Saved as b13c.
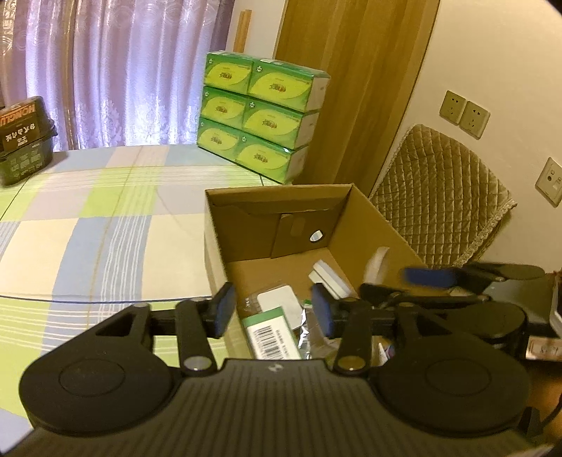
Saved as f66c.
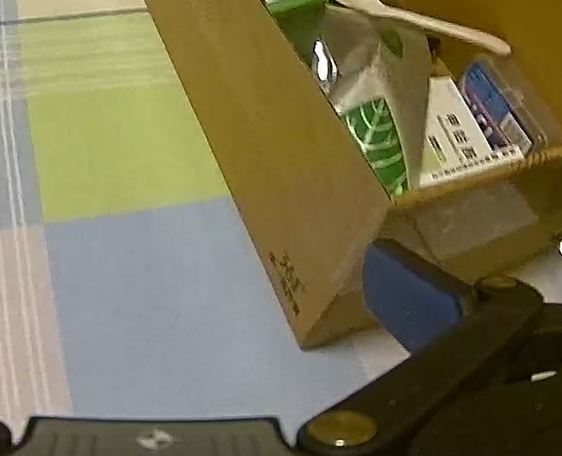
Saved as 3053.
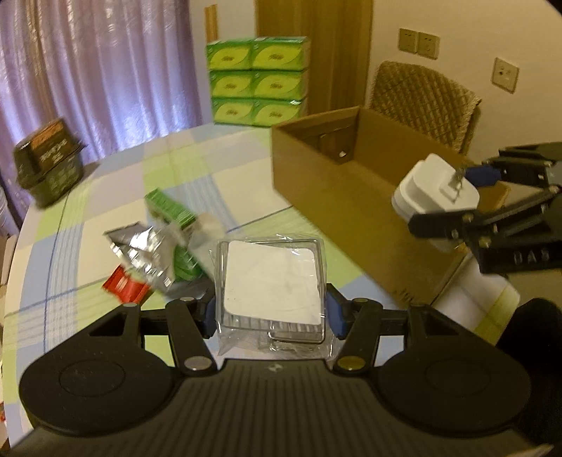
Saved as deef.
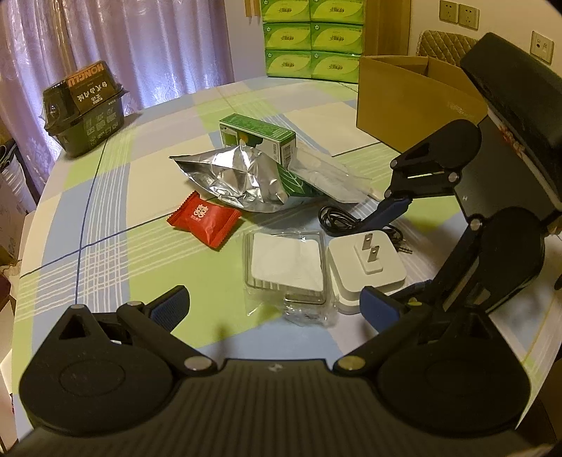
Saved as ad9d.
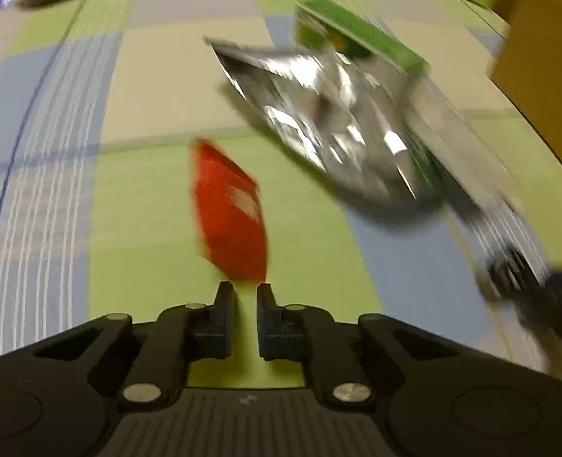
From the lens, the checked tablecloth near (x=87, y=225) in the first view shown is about 36.3cm away.
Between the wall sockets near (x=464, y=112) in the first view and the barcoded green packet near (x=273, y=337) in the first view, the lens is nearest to the barcoded green packet.
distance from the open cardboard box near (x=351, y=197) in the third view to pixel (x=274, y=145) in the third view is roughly 17.4cm
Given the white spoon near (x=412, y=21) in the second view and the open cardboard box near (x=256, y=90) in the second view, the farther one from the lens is the white spoon.
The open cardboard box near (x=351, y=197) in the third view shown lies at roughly 29.7cm from the camera.
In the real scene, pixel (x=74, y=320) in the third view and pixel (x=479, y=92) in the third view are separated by 109.9cm, point to point.
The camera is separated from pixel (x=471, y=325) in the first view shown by 9.2cm.
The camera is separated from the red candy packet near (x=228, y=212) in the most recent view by 15.2cm.
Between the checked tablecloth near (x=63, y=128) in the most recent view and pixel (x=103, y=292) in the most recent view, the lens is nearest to pixel (x=103, y=292) in the most recent view.
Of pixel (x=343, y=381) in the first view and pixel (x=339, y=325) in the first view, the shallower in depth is pixel (x=343, y=381) in the first view.
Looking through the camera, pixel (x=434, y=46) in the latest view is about 33.8cm away.
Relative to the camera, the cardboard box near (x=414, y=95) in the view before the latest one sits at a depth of 27.6cm.
